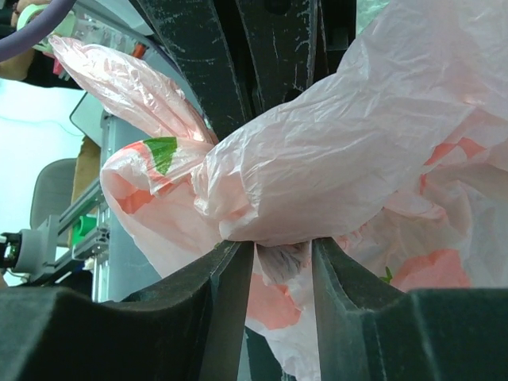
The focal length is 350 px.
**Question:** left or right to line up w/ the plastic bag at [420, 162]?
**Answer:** It's right for the plastic bag at [420, 162].

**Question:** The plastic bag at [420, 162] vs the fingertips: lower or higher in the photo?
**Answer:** The plastic bag at [420, 162] is higher in the photo.

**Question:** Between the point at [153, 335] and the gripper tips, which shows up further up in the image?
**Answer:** In the image, the gripper tips appear further up.

